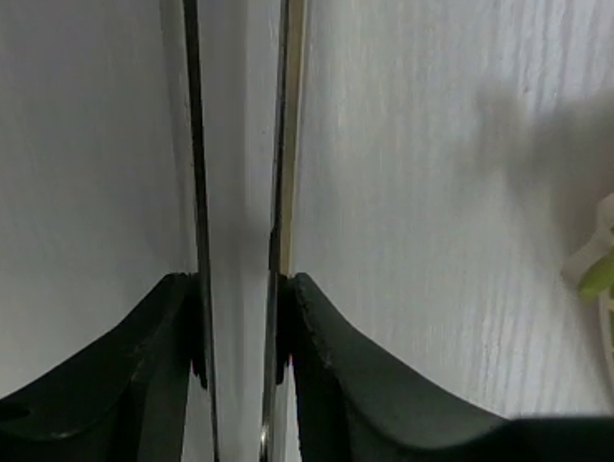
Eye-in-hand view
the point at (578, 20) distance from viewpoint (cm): 13.3
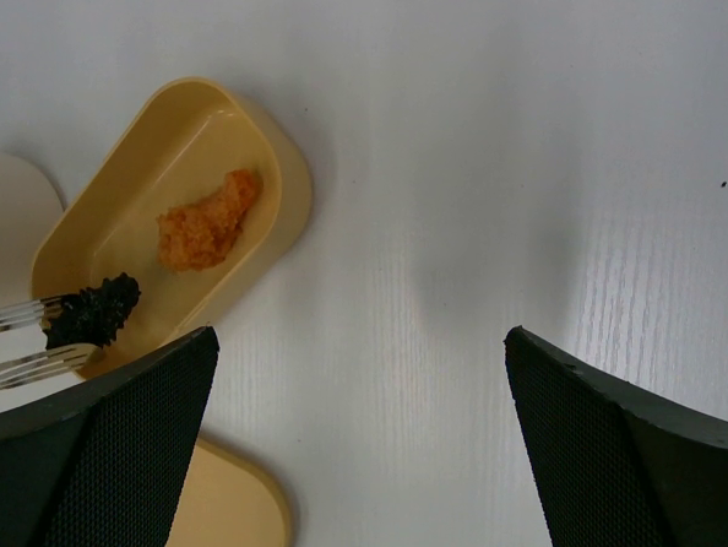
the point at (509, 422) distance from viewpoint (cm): 24.5
